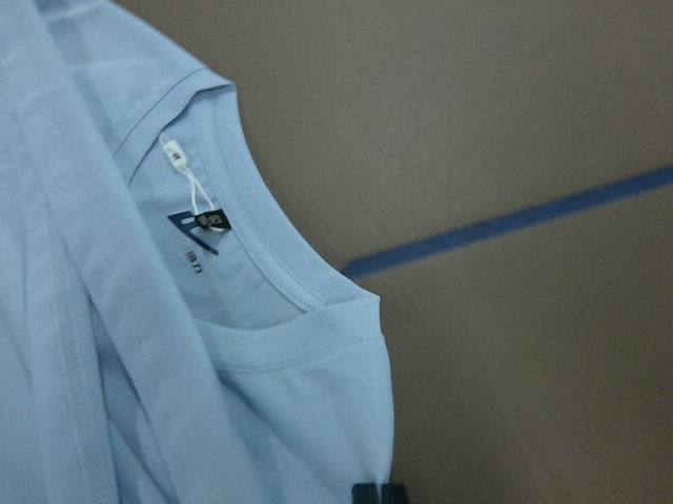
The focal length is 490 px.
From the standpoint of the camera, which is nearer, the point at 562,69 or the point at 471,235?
the point at 471,235

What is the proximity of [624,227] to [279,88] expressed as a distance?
19.7 centimetres

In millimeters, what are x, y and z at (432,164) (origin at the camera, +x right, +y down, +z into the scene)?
(49, -45, 253)

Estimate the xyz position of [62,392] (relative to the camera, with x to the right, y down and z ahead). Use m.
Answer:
(-0.114, 0.059, 0.200)

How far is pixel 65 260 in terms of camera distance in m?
0.225

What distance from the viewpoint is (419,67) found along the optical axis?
0.283 metres

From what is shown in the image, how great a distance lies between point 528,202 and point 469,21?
0.129 m

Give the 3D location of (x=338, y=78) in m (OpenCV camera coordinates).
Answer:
(0.000, -0.101, 0.284)

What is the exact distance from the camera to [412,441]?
19.7 cm

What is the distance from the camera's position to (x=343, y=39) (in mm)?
297

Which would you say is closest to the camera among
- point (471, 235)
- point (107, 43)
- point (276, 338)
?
point (276, 338)

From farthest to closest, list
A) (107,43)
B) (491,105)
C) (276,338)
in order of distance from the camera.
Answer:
1. (107,43)
2. (491,105)
3. (276,338)

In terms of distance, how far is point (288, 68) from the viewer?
11.44 inches

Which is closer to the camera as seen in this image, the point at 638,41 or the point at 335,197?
the point at 335,197

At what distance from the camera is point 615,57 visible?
0.274 m

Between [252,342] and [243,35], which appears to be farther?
[243,35]

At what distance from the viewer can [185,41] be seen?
308 millimetres

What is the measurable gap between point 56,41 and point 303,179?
18.3 cm

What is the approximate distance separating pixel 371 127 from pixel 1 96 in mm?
206

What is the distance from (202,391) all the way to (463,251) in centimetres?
13.1

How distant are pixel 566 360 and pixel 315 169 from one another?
0.492ft

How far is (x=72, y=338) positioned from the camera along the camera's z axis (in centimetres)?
20.9

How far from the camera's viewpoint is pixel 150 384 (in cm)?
19.1
